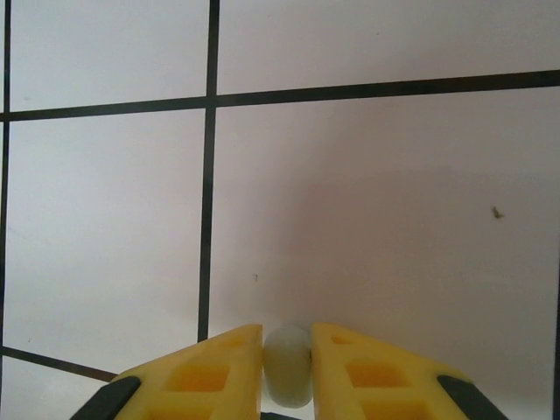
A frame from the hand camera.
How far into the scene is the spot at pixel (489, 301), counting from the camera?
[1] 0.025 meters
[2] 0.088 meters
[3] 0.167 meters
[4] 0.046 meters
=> 2
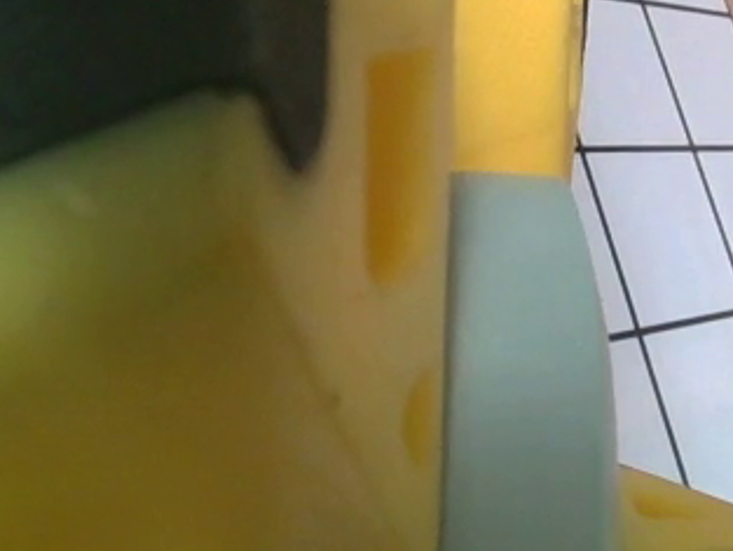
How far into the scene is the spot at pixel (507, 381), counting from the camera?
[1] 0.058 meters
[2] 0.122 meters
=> 1
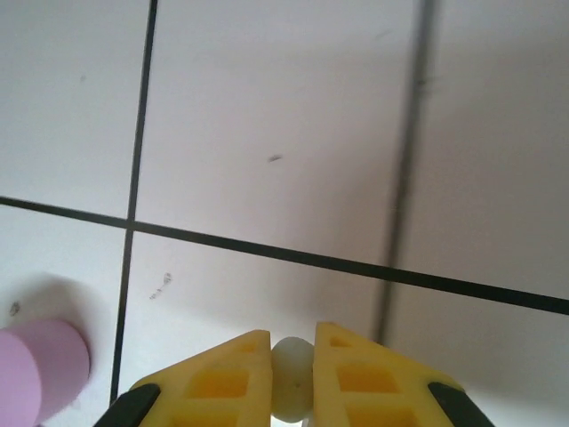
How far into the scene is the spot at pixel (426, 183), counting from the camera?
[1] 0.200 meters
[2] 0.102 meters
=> 2
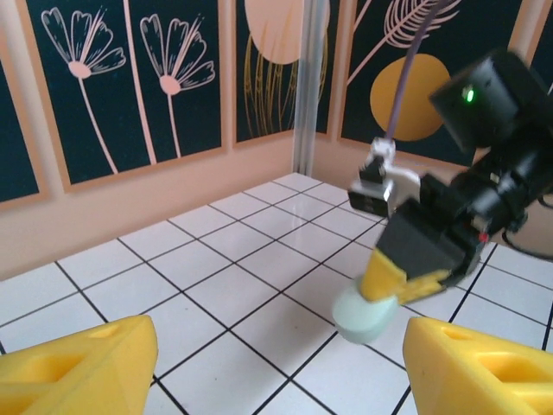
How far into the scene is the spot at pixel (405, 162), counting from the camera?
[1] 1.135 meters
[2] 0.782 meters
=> 2
